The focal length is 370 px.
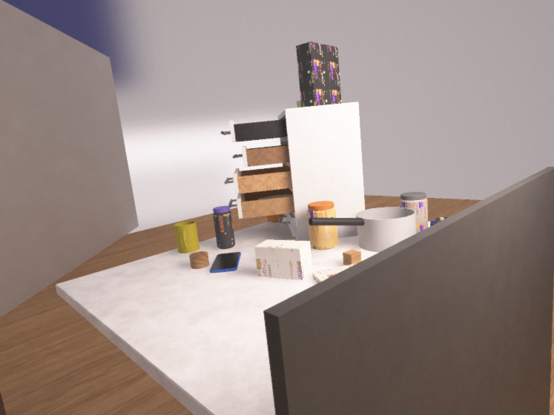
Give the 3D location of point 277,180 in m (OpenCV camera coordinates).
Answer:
(0.003, -0.088, 1.206)

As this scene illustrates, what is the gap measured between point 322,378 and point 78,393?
1.892 metres

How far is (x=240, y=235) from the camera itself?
1.407m

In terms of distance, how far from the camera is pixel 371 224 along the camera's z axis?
3.398 ft

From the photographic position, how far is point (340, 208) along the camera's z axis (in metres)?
1.210

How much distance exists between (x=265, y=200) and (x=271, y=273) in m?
0.337

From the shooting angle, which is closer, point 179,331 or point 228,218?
point 179,331

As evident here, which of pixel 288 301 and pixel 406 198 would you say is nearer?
pixel 288 301

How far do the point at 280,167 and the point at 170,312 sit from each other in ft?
2.623

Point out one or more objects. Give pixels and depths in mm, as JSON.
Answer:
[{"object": "jar", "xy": [223, 227], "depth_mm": 1221}, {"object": "box", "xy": [318, 74], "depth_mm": 1202}, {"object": "cylinder", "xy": [199, 260], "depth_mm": 1062}]

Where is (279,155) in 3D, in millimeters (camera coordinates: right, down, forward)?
(7, -167, 1192)

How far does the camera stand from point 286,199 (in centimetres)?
121.8

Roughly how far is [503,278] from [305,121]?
688 mm

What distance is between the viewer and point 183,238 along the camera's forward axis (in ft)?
3.921

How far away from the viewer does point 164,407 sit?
163.9 cm

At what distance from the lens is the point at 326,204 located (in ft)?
3.589

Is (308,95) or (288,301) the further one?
(308,95)

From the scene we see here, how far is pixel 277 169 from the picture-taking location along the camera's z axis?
1.460m
